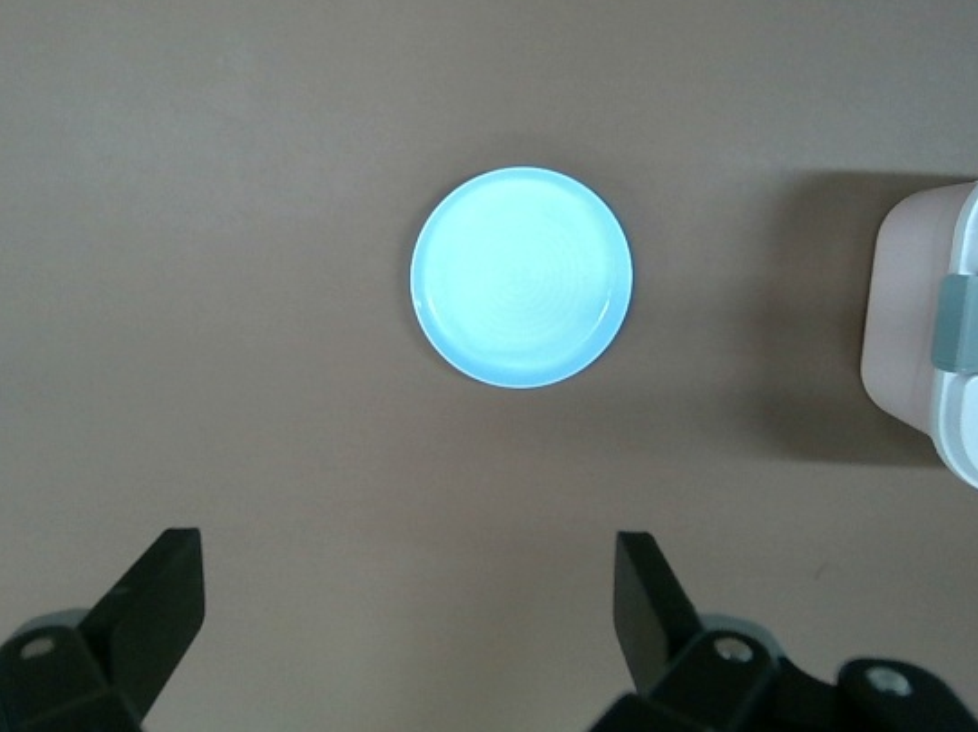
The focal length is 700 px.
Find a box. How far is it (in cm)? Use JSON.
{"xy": [973, 340], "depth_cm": 45.6}
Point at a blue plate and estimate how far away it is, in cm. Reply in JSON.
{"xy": [521, 279], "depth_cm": 60.1}
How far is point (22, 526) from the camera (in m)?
0.630
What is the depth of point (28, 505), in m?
0.627
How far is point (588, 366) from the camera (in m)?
0.615
